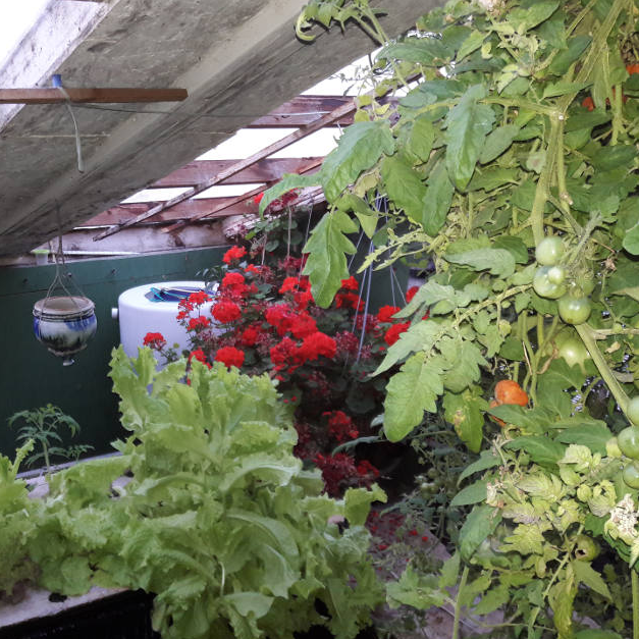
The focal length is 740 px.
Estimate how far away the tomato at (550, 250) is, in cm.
107.0
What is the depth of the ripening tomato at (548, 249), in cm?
107.0
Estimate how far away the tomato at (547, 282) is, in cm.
107.0
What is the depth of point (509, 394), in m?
1.126
